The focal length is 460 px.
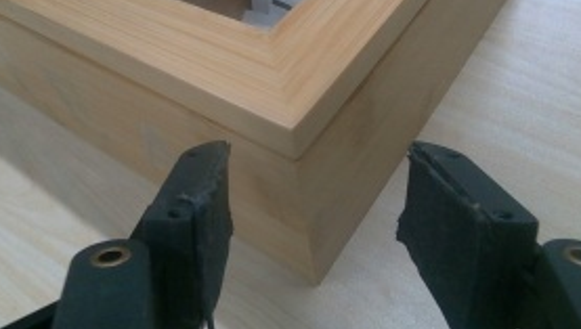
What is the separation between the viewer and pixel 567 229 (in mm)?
170

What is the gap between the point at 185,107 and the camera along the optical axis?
116 millimetres

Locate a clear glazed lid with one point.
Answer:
[252,70]

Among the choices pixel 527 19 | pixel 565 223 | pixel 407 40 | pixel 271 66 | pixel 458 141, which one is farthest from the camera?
pixel 527 19

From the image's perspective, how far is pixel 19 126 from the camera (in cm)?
23.0

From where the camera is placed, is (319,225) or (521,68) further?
(521,68)

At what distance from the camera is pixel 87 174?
0.208 meters

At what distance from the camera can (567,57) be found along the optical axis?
21.7 cm

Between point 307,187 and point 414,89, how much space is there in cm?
6.8

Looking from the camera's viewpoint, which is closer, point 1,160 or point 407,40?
point 407,40

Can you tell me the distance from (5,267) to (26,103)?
0.315 feet

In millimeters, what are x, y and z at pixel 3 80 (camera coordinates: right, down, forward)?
(-151, -44, 232)

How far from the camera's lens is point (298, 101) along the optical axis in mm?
101

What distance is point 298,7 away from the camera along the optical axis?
0.118m

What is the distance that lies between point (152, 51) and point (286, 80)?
0.125 feet

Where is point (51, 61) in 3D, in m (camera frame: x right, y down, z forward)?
(-0.087, -0.038, 0.162)

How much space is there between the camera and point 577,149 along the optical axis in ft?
0.618

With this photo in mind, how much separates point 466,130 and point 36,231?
0.190m
